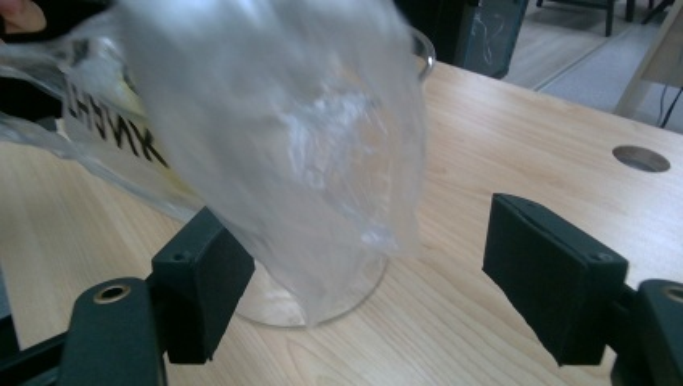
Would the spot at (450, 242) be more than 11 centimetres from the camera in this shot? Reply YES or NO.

YES.

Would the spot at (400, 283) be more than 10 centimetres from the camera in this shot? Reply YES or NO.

YES.

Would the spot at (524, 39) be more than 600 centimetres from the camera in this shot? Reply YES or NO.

NO.

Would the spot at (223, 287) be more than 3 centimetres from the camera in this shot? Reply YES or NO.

YES.

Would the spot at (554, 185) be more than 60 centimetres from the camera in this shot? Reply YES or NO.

NO.

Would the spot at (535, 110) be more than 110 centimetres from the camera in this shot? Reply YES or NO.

NO.

